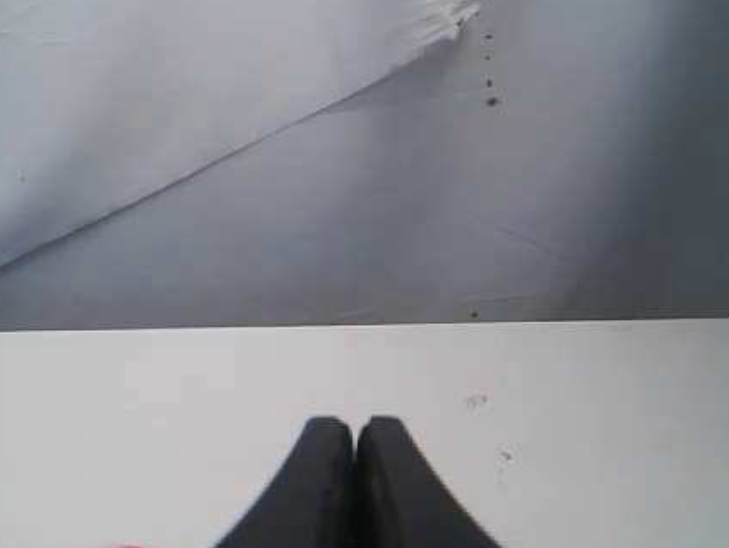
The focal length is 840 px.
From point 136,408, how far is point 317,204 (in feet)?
1.455

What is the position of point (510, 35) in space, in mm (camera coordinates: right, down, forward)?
(156, -255, 912)

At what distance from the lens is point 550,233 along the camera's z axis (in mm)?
1003

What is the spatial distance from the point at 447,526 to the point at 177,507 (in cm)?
43.7

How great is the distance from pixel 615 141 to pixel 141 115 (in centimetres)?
52.8

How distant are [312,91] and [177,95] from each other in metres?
0.148

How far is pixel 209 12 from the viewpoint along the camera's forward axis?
2.914ft

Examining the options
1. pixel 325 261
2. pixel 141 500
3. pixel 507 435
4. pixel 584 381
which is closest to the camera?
pixel 141 500

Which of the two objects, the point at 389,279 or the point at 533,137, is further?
the point at 389,279

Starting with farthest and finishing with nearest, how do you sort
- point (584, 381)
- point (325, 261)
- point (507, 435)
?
point (325, 261) > point (584, 381) > point (507, 435)

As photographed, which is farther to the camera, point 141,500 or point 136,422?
point 136,422

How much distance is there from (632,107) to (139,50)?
53.7 cm

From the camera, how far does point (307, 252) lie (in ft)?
3.347

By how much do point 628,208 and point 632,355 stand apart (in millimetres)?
370

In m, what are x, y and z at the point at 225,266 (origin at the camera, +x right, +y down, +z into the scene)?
(-0.171, -0.009, 1.031)

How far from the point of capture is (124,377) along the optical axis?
2.125 ft

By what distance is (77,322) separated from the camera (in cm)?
107.0

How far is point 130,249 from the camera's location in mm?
1020

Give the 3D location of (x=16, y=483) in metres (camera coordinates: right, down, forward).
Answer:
(-0.216, 0.130, 0.520)

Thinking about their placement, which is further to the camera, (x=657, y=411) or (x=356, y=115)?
(x=356, y=115)

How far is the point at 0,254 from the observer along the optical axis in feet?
3.307

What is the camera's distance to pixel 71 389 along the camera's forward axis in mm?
633

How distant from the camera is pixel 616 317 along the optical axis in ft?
3.424
